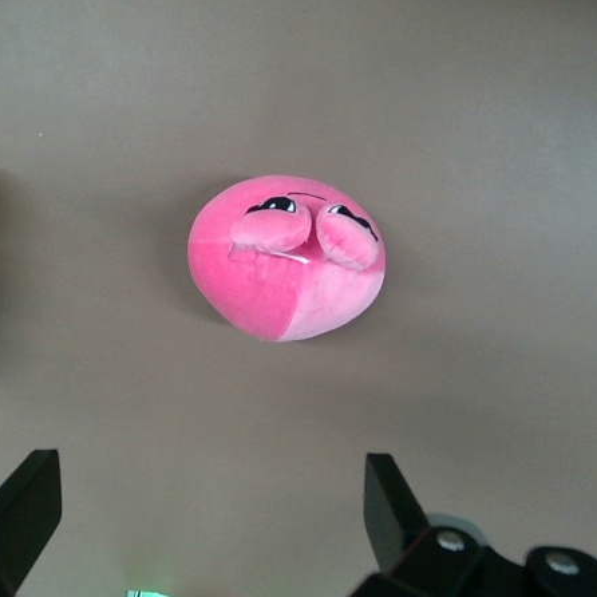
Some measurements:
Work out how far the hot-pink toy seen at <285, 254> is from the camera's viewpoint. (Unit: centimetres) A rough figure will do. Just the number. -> 42
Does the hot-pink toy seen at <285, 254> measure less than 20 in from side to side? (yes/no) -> Yes.
